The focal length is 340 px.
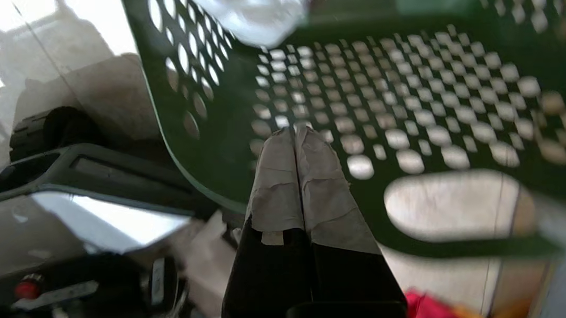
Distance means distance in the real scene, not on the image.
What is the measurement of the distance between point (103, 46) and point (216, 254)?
0.320 m

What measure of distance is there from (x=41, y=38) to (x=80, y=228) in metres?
0.271

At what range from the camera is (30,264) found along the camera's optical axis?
0.385 meters

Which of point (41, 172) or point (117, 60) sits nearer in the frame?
point (41, 172)

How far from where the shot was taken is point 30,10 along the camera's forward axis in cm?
41.9

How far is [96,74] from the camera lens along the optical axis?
474 mm

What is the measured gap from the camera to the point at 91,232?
371 mm

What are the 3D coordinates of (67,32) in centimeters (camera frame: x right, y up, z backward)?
(-28.9, 16.9, -43.8)

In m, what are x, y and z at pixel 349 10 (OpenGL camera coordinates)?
(0.089, 0.199, -0.458)

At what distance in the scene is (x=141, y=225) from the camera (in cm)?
37.8

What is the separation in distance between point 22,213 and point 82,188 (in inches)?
2.76

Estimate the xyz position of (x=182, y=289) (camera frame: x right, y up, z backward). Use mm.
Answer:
(-120, -155, -404)

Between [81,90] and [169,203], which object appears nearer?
[169,203]

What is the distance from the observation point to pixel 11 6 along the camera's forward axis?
16.27 inches

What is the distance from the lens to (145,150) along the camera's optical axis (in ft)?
1.738

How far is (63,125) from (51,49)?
0.107 m

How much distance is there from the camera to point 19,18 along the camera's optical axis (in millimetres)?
423

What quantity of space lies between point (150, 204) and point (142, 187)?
0.093 ft

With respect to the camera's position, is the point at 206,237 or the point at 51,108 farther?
the point at 51,108

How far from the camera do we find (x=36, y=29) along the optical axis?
433 millimetres

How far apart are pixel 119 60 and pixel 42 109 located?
0.155m
